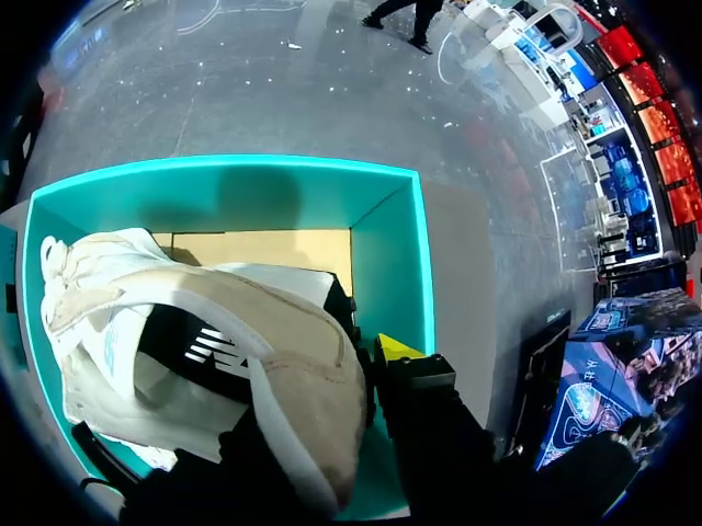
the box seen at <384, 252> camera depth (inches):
8
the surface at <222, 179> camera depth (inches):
5
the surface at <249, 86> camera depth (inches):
10
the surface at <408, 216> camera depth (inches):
6
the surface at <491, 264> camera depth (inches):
15
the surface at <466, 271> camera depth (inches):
14
